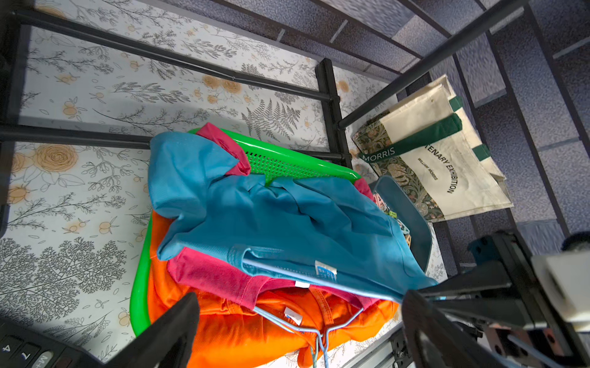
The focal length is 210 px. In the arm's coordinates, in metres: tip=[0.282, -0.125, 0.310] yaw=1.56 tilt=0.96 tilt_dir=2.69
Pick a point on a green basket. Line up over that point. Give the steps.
Green basket: pixel (275, 161)
Going straight down, the gripper lands at: (212, 278)
Offset right in the image ≈ 0.079 m
Offset up in the image ≈ 0.174 m
Image right, in the arm's axes = (cos(yaw), sin(yaw)) = (cos(1.56), sin(1.56)) = (0.011, 1.000)
Image up, in the arm's axes = (-sin(yaw), cos(yaw)) = (-1.000, 0.011)
Move = offset right × image right + offset up × image up = 0.079 × (0.011, 1.000) + 0.174 × (-1.000, 0.011) = (-0.173, 0.081) m
New position = tip + move = (0.282, -0.125) + (-0.173, 0.081) = (0.109, -0.044) m
Distance to move = √((-0.173)² + 0.081²) = 0.191 m
Already lined up (within 0.02 m)? 0.191 ≥ 0.02, so no
